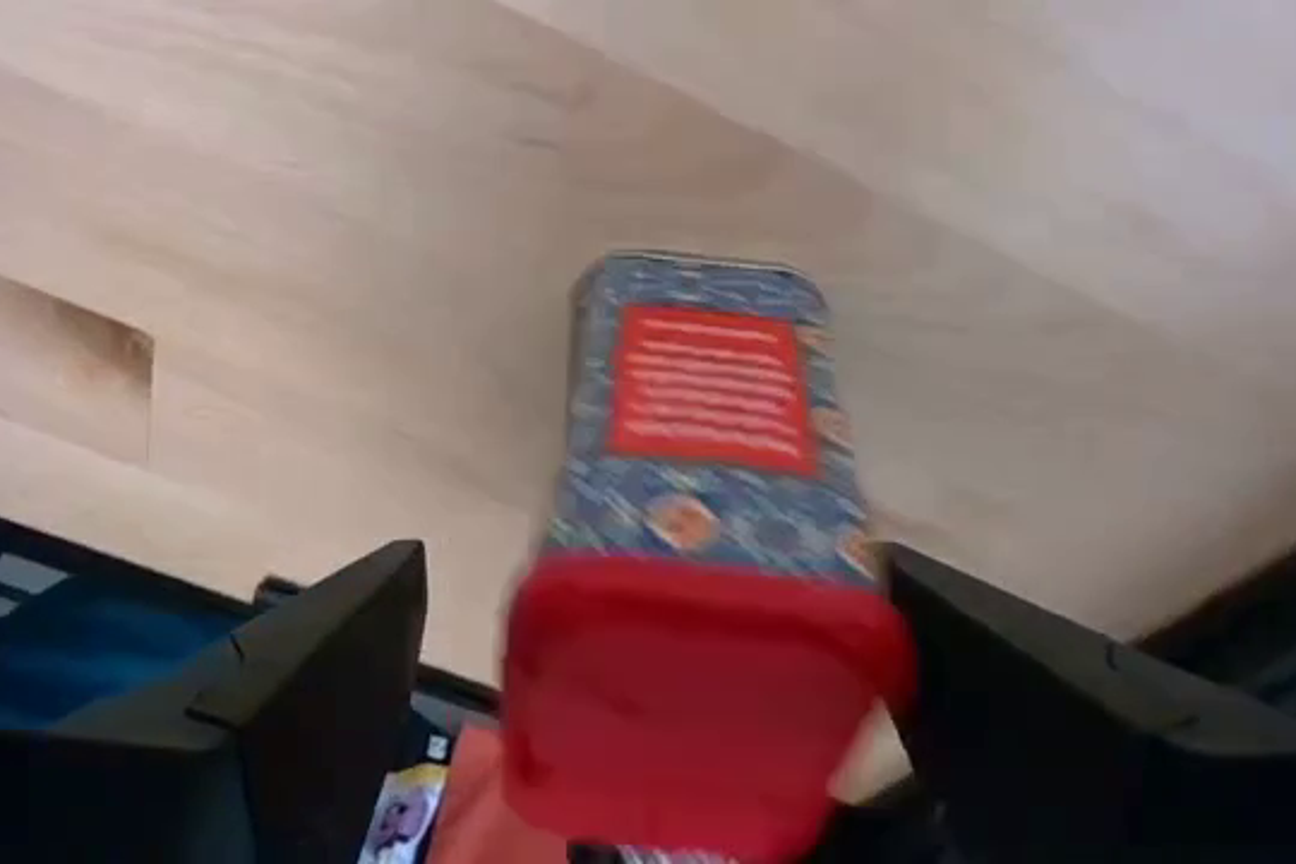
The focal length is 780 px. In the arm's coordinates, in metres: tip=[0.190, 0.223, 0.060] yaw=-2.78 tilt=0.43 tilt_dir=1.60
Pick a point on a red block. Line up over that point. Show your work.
Red block: pixel (706, 685)
Where the gripper would land: (643, 568)
Offset right in the picture ≈ 0.009 m
Offset up in the picture ≈ 0.004 m
Picture right, in the arm's axes = (cos(yaw), sin(yaw)) = (cos(-2.78), sin(-2.78)) = (-0.935, -0.354)
Picture up, in the arm's axes = (-sin(yaw), cos(yaw)) = (0.354, -0.935)
Move = offset right × picture right + offset up × picture up = 0.009 × (-0.935, -0.354) + 0.004 × (0.354, -0.935) = (-0.007, -0.007) m
Goal = tip + move = (0.190, 0.223) + (-0.007, -0.007) = (0.183, 0.216) m
Distance to move = √((-0.007)² + (-0.007)²) = 0.010 m
Lined up before moving (within 0.02 m)? 0.010 < 0.02, so yes
